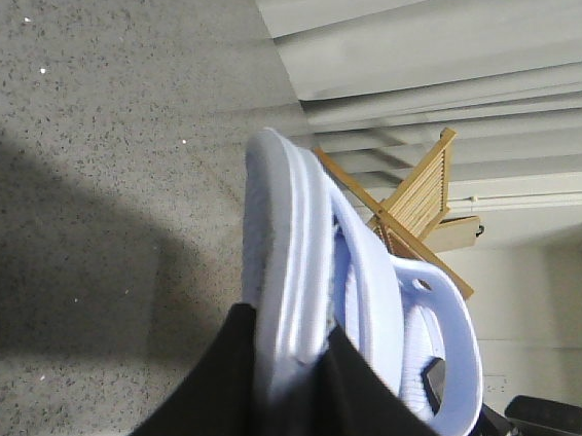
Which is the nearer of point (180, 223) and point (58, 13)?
point (58, 13)

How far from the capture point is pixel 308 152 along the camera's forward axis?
0.425ft

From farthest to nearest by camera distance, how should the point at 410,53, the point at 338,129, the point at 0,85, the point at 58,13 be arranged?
the point at 338,129, the point at 410,53, the point at 58,13, the point at 0,85

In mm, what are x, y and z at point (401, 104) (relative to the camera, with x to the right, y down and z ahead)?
(208, -214, 952)

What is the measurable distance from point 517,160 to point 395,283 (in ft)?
3.62

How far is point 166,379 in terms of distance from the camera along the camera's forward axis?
409mm

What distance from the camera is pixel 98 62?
1.103ft

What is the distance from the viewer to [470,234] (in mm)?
1615

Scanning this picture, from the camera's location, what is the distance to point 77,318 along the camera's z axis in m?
0.31

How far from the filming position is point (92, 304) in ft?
1.05

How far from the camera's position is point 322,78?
86.8cm

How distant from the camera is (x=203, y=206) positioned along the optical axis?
492mm

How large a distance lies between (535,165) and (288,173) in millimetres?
1187

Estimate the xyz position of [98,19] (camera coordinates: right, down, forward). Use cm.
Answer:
(-13.0, -13.4, 33.8)

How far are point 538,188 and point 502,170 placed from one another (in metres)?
0.14

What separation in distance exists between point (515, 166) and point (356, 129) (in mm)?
396

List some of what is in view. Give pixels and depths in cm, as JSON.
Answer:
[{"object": "slipper", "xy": [297, 284], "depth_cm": 9.7}, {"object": "tabletop", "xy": [77, 180], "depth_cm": 30.9}]

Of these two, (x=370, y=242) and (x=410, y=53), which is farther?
(x=410, y=53)
